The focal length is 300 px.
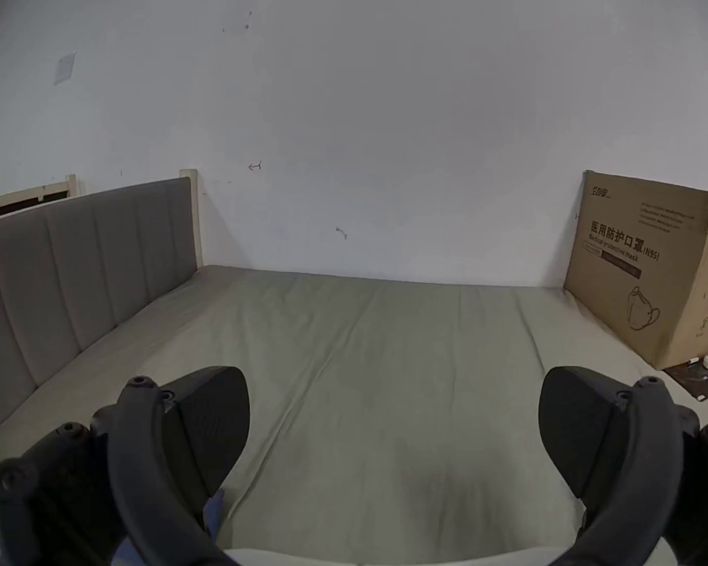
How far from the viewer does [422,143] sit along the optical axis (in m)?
0.905

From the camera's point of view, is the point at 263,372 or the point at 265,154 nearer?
the point at 263,372

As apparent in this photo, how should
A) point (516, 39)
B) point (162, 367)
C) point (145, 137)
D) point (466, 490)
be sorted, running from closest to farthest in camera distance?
1. point (466, 490)
2. point (162, 367)
3. point (516, 39)
4. point (145, 137)

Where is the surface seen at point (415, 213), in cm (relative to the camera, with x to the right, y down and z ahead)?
(21.4, -24.3, 100.5)

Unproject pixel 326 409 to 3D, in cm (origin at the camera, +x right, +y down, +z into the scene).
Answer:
(-5.4, 23.3, 52.0)

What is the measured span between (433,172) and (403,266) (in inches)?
14.09

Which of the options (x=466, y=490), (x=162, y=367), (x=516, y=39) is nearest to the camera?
(x=466, y=490)

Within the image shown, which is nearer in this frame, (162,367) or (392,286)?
(162,367)

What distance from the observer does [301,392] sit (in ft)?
1.836

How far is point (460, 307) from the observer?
35.42 inches

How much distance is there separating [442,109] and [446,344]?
29.50 inches

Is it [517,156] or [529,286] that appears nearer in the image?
[517,156]

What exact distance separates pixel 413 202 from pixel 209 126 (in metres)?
0.826

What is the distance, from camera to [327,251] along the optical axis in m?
1.094

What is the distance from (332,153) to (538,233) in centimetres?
82.7

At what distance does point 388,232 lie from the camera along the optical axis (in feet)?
3.421

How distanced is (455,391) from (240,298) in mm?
674

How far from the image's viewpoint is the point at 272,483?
37.1 centimetres

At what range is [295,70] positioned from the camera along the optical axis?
0.843 meters

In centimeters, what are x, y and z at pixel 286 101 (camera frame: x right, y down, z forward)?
(-25.2, -61.6, 89.1)

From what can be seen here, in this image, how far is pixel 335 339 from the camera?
2.414ft

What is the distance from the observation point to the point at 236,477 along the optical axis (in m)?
0.371

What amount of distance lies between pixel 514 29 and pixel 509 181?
23.17 inches
